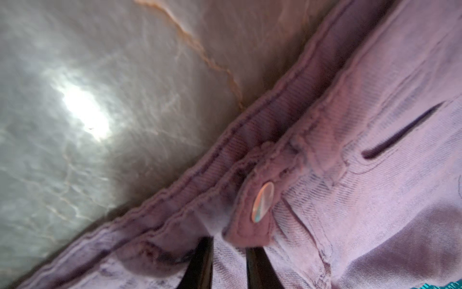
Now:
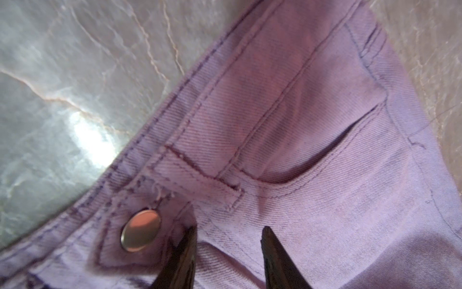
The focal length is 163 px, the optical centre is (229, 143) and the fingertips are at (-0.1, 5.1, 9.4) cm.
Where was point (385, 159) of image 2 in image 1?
[448, 136]
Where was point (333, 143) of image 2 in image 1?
[419, 118]
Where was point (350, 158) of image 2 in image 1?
[422, 134]
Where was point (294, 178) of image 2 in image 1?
[380, 153]
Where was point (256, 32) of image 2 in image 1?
out of view
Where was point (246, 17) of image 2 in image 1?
out of view
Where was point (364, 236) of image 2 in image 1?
[401, 208]
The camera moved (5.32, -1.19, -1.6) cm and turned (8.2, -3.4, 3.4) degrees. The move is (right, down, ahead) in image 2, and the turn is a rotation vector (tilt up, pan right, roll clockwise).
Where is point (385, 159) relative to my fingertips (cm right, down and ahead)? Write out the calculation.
In image 1: (448, 136)
Lens distortion: small
With the camera's turn undone = (448, 136) rotated by (-8.2, 3.4, -3.4) degrees = (477, 145)
Disparity in x = 477 - 385 = 92 px
Pixels from centre = 477 - 229 = 248 px
Depth = (focal length * move right - pixels from centre * move ahead) / disparity = (163 * 5.32 - 248 * (-1.6)) / 92 = (867.16 - (-396.8)) / 92 = 1263.96 / 92 = 13.7 cm
Right of the camera ≈ 13.2 cm
Down from the camera ≈ 1.2 cm
Offset = (right, down, depth) - fingertips = (13.2, 1.2, 13.7) - (-0.1, 5.1, 9.4) = (13.3, -3.9, 4.3) cm
Would the fingertips close on that exact spot? no
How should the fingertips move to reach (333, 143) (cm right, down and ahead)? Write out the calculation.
In image 1: (419, 118)
Lens distortion: small
With the camera's turn undone = (419, 118) rotated by (-8.2, 3.4, -3.4) degrees = (439, 128)
Disparity in x = 439 - 333 = 106 px
Pixels from centre = 439 - 229 = 210 px
Depth = (focal length * move right - pixels from centre * move ahead) / disparity = (163 * 5.32 - 210 * (-1.6)) / 106 = (867.16 - (-336)) / 106 = 1203.16 / 106 = 11.4 cm
Right of the camera = (x - centre x) * depth / focal length = (333 - 229) * 11.4 / 163 = 7.3 cm
Down from the camera = (y - centre y) * depth / focal length = (143 - 143) * 11.4 / 163 = 0.0 cm
Offset = (right, down, depth) - fingertips = (7.3, 0.0, 11.4) - (-0.1, 5.1, 9.4) = (7.4, -5.1, 2.0) cm
Would the fingertips close on that exact spot? no
